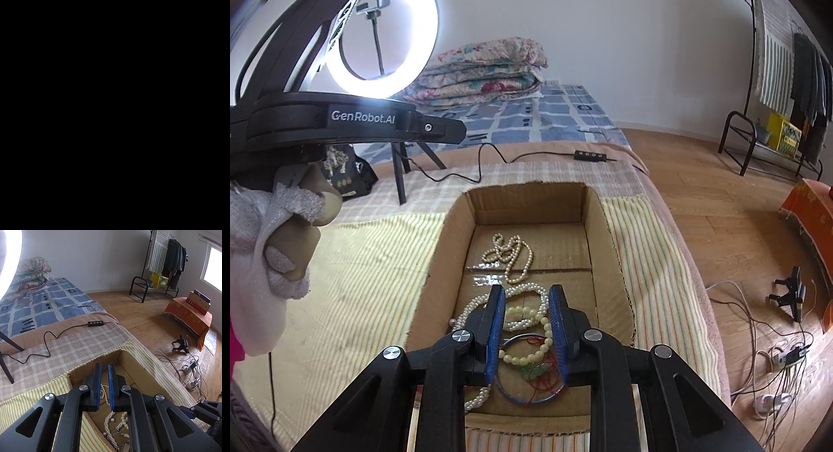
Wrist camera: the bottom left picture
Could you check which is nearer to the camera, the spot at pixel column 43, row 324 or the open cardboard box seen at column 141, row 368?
The open cardboard box seen at column 141, row 368
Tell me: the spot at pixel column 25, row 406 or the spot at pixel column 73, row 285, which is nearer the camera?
The spot at pixel column 25, row 406
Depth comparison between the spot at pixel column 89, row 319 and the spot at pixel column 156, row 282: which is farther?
The spot at pixel column 156, row 282
